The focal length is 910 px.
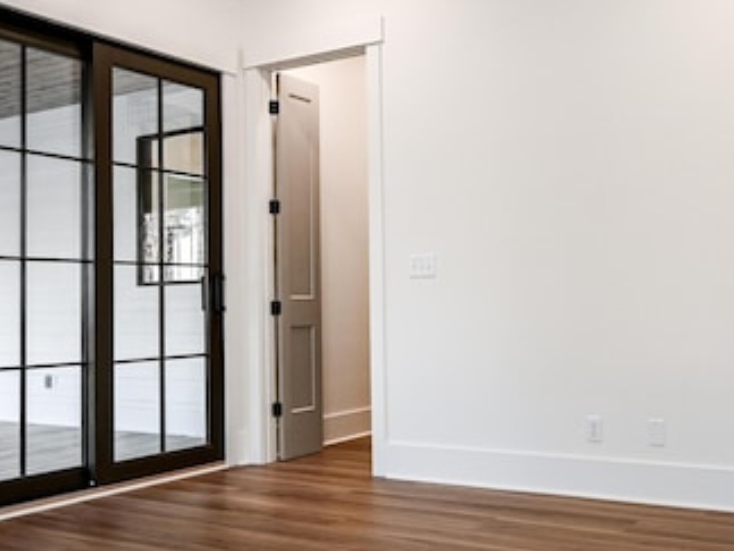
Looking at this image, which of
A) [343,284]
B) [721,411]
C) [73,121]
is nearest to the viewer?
[721,411]

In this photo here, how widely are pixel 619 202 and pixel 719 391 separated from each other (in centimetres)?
94

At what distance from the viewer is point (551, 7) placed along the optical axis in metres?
4.32

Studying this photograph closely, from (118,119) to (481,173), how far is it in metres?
1.88

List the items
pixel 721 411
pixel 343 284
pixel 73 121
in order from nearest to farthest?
pixel 721 411 → pixel 73 121 → pixel 343 284

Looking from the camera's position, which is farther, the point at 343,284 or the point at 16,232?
the point at 343,284

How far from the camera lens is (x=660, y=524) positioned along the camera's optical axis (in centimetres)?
358

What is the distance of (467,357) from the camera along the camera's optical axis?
454 centimetres

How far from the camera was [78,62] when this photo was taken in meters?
4.61

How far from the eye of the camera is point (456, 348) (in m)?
4.58

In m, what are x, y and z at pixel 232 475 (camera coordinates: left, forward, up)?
(0.72, 4.99, -1.08)

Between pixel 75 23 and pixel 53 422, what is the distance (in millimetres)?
1914

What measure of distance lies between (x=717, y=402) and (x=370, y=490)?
1.69m

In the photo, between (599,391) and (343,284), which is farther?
(343,284)

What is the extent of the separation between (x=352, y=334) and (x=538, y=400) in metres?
2.14

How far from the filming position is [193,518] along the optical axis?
3992 mm

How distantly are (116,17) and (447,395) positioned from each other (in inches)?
100

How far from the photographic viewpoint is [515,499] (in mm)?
4151

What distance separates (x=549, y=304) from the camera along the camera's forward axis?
14.0 feet

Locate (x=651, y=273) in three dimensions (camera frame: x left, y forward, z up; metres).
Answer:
(-1.28, 3.98, 0.01)

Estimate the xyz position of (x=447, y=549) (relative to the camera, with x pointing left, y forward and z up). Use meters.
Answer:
(-0.30, 3.34, -1.01)

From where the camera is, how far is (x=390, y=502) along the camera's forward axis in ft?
13.7
